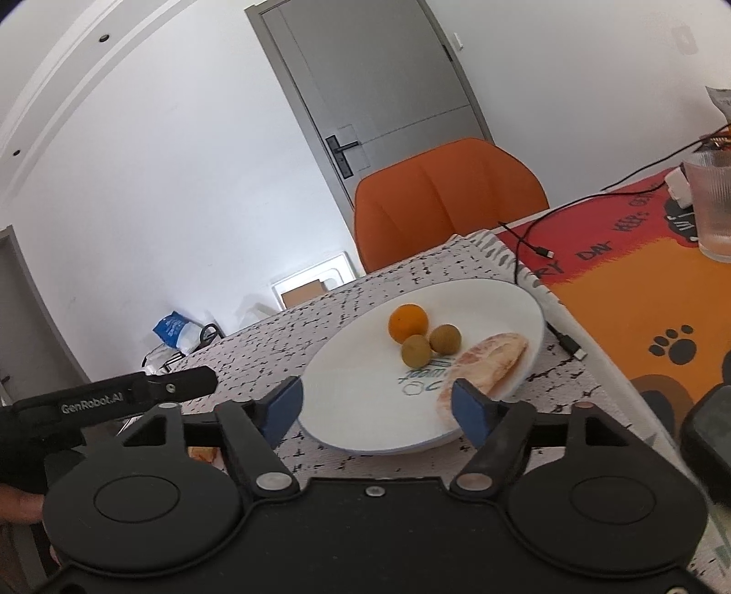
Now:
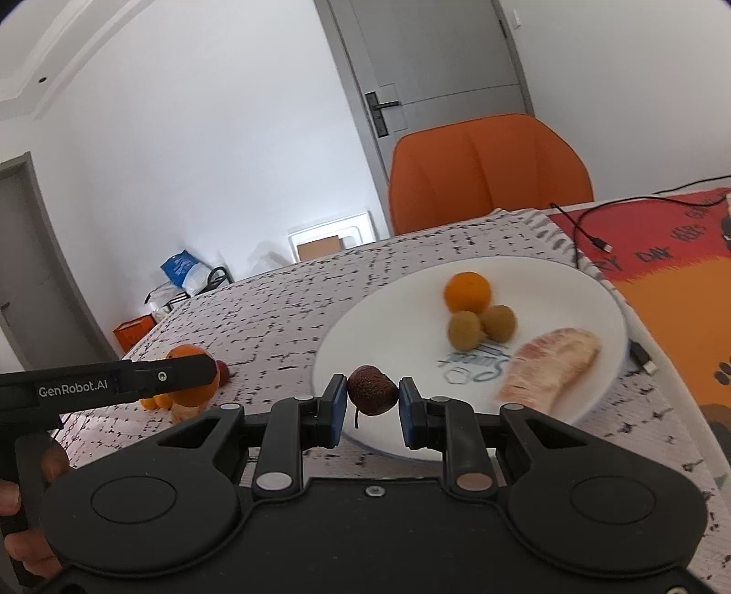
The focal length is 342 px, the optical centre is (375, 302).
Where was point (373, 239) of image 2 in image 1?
[352, 278]
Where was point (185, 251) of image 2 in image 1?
[175, 313]
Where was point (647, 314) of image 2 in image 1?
[583, 307]
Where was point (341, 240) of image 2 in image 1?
[323, 283]
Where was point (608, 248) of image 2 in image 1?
[550, 254]
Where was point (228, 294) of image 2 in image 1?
[221, 349]
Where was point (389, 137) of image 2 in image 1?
[354, 177]
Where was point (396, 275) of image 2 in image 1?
[364, 312]
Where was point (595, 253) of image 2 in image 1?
[538, 261]
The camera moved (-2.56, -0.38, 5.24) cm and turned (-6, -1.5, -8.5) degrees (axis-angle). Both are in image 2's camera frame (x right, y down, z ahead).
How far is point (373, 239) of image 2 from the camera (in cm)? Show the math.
In image 1: (352, 278)
Lens distortion: small
With the camera's turn undone = (352, 278) rotated by (6, 1.5, 8.5) degrees = (367, 239)
Shift in x = 367 - 373 = -6 px, too small to triangulate
Depth by eye ≈ 176.9 cm
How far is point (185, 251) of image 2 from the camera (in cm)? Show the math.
In image 1: (175, 313)
Lens distortion: too large to triangulate
Depth by eye ≈ 192.2 cm
